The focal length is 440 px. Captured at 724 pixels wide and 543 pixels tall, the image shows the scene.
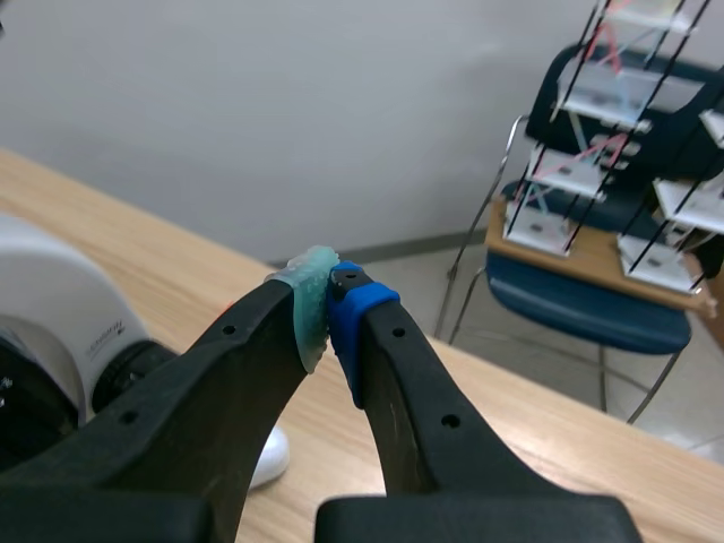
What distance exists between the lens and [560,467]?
15.75 inches

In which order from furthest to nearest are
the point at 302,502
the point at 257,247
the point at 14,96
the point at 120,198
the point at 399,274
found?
the point at 399,274, the point at 257,247, the point at 120,198, the point at 14,96, the point at 302,502

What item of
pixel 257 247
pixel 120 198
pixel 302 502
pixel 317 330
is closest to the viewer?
pixel 317 330

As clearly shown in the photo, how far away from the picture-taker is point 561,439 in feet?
1.377

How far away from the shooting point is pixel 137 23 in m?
0.776

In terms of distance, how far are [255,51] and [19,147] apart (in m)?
0.502

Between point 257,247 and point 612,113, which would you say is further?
point 257,247

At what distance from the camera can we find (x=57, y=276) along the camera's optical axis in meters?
0.210

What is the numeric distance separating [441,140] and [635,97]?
1.709 ft

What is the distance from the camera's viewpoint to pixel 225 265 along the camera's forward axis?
51.9 centimetres

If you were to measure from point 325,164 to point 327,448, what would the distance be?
36.29 inches

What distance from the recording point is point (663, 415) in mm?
1310

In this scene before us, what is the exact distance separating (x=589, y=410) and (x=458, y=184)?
1054mm

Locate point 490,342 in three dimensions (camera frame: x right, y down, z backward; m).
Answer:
(0.387, 0.234, -1.414)

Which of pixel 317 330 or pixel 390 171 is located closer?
pixel 317 330

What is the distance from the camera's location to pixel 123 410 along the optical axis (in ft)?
0.217

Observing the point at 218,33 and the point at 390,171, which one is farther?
the point at 390,171

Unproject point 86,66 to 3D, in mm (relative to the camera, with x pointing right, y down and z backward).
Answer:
(-513, -369, -792)

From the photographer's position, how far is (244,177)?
1111mm

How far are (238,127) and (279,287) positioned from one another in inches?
39.48

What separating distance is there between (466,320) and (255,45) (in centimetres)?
100.8

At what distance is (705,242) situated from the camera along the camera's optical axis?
3.404 ft

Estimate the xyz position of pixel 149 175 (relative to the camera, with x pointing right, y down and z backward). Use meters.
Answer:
(-0.498, -0.212, -0.997)
